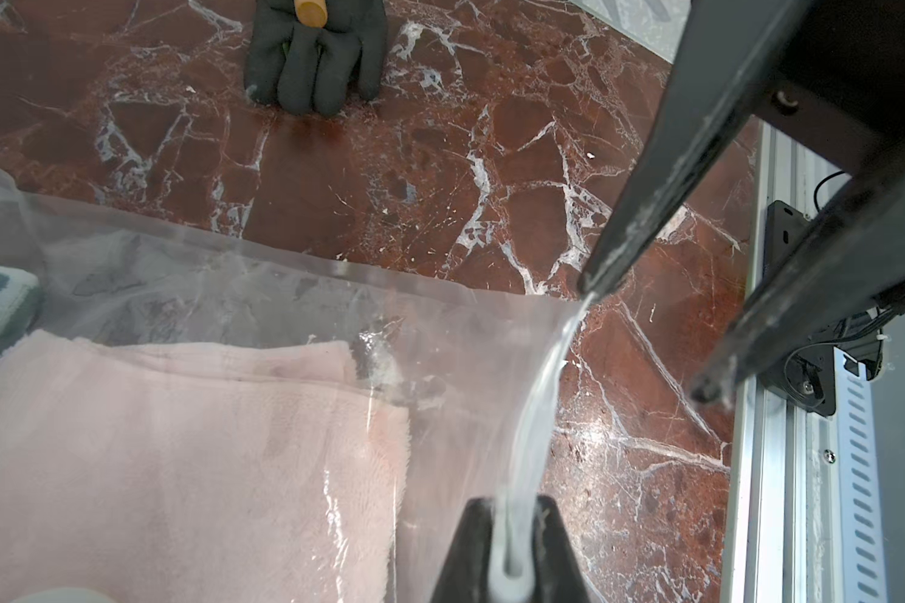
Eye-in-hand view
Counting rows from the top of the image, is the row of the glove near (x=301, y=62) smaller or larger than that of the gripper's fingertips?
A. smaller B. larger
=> A. smaller
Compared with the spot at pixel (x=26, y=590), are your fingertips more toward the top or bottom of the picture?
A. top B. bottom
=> A. top
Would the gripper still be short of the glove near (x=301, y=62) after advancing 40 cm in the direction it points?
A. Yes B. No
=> B. No
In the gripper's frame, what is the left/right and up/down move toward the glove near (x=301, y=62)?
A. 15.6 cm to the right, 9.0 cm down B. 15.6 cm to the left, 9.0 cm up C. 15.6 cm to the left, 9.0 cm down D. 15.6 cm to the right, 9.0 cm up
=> B. 15.6 cm to the left, 9.0 cm up
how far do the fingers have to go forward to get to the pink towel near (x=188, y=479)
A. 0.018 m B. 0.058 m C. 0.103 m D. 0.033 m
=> B. 0.058 m
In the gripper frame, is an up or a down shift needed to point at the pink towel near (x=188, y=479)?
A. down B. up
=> A. down
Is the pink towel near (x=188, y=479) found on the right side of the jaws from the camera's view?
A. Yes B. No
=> B. No
